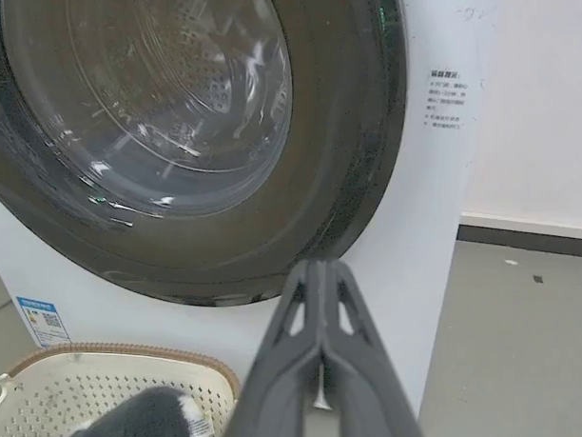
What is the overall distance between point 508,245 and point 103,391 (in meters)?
0.827

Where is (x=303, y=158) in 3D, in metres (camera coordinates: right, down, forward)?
(0.011, -0.052, 0.407)

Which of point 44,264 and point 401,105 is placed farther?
point 44,264

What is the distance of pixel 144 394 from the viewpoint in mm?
556

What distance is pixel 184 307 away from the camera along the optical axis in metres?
0.600

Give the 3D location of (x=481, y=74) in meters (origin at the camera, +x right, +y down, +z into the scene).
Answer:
(0.145, -0.110, 0.356)

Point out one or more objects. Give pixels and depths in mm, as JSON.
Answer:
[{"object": "door", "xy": [361, 100], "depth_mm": 353}]

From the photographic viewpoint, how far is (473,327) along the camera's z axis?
0.797 metres

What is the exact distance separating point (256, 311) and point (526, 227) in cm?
66.1

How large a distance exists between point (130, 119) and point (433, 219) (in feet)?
1.116

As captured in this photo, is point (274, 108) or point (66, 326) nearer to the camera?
point (274, 108)

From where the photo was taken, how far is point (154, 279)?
20.76 inches

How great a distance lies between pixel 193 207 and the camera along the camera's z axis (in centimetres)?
51.4

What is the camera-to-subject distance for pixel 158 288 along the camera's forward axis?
53.4cm

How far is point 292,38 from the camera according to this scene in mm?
365

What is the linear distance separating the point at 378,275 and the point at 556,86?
0.574 metres

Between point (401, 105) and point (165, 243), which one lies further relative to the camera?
point (165, 243)

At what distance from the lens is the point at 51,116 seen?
1.726ft
